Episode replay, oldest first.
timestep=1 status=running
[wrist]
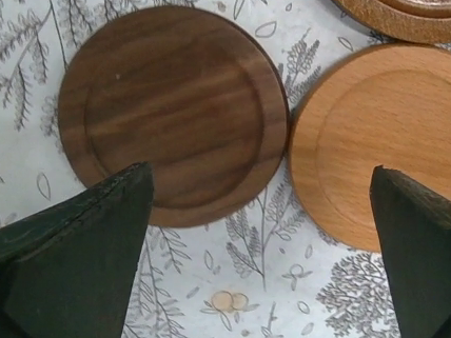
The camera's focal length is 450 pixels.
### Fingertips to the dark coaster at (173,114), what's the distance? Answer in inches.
approx. 2.0 inches

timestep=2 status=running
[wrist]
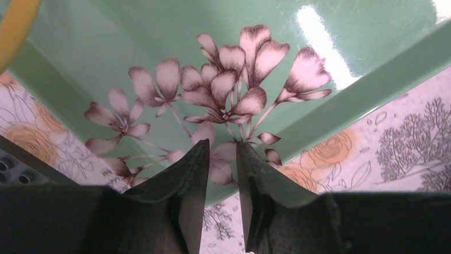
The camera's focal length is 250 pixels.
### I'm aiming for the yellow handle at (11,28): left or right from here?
left

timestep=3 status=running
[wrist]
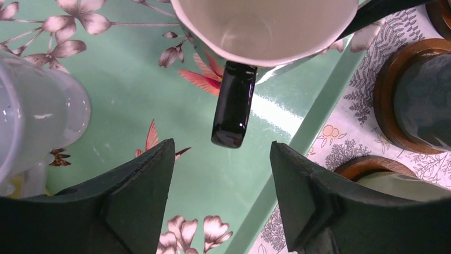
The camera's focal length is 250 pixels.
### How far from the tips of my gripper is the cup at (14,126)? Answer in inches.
approx. 4.0 inches

